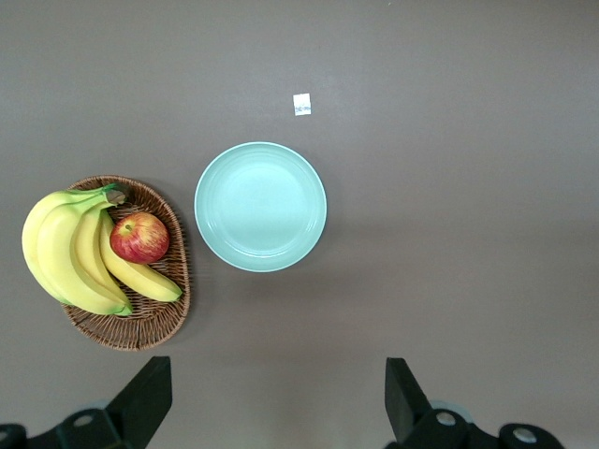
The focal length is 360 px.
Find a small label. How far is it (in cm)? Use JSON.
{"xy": [301, 104], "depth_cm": 53.9}
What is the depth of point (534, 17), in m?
0.518
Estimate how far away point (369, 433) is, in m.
0.653
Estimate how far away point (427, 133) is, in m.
0.549
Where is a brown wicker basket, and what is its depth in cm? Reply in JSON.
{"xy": [141, 327], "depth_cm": 59.3}
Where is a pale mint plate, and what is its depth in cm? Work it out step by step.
Position in the image: (260, 207)
Edge pixels: (194, 207), (327, 207)
Apparent size = 327 - 194 = 133 px
Physical size ≈ 19.9 cm
Distance from the camera = focal length · physical size / apparent size = 360 · 19.9 / 133 = 53.9 cm
